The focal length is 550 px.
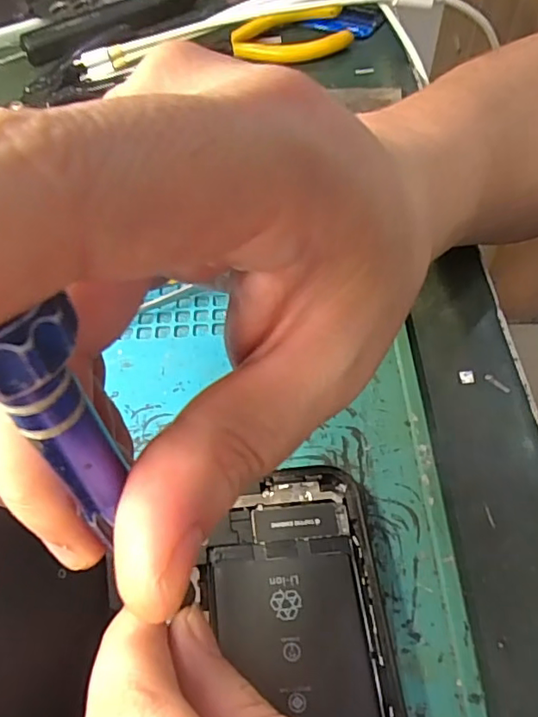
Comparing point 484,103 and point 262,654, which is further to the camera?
point 484,103

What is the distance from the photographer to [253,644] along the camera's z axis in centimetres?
15.3

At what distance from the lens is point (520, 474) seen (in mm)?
192

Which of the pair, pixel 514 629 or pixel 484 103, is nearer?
pixel 514 629

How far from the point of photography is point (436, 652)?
0.515 ft

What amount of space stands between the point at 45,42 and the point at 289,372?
0.365 meters

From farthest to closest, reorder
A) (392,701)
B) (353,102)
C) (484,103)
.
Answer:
(353,102)
(484,103)
(392,701)

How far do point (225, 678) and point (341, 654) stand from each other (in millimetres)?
49

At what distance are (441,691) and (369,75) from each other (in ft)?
1.060

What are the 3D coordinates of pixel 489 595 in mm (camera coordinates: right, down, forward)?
(67, 74, 169)

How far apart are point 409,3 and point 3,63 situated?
0.261m

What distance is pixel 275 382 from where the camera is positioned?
104 millimetres

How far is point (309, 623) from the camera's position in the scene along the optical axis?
157mm

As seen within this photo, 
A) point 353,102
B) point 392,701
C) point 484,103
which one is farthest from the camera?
point 353,102

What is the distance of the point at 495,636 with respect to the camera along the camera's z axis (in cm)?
16.2

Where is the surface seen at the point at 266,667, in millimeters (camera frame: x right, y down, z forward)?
(-1, 88, 149)

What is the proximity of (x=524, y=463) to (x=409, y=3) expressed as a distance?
11.00 inches

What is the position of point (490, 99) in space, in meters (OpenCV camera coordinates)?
(0.075, -0.087, 0.206)

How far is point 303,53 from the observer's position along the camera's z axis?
13.93 inches

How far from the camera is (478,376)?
216 mm

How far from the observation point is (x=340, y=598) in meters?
0.162

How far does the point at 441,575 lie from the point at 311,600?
0.041 metres

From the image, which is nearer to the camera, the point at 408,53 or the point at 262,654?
the point at 262,654
